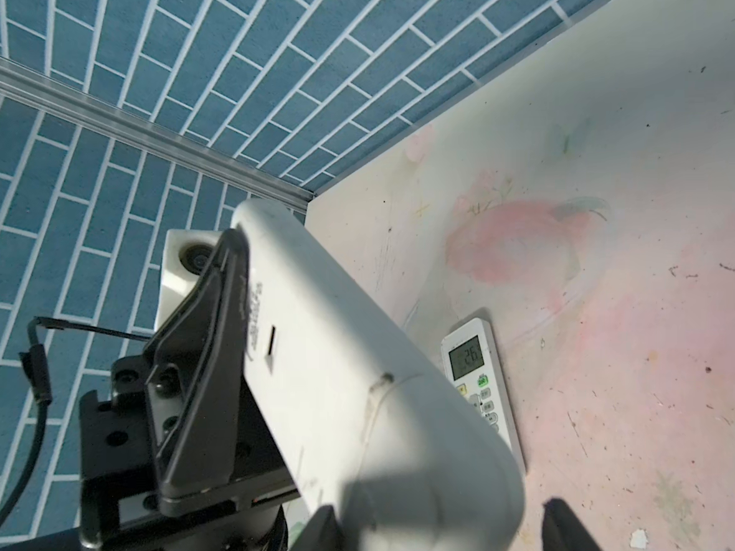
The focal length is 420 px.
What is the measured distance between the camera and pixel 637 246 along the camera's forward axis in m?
0.276

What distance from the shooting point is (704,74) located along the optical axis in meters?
0.265

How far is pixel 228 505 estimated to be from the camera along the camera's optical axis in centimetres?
17.5

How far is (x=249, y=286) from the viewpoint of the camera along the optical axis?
0.482 feet

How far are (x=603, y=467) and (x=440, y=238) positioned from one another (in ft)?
0.886

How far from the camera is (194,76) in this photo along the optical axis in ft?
1.979

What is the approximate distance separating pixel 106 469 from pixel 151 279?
587mm

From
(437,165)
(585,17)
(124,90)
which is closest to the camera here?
(585,17)

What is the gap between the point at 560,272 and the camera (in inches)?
12.80

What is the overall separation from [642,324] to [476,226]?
0.193 m

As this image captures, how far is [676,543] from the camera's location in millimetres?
217

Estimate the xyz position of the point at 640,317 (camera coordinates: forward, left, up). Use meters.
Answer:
(0.264, -0.188, -0.027)

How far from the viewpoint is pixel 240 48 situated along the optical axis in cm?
54.3

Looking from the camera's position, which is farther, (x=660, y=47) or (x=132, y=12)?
(x=132, y=12)

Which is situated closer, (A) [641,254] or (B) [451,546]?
(B) [451,546]

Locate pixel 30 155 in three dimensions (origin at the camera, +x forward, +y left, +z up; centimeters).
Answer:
(66.0, 44.8, 15.2)

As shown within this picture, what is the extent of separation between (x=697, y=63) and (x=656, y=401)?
22.7cm

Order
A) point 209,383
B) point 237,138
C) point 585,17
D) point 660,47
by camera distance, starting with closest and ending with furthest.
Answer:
point 209,383, point 660,47, point 585,17, point 237,138

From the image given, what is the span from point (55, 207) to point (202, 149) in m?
0.212

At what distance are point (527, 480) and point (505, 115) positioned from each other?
1.071ft

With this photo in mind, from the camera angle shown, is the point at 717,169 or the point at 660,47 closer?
the point at 717,169

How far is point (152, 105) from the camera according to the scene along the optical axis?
26.68 inches

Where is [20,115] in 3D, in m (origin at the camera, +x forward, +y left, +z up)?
(0.662, 0.460, 0.203)
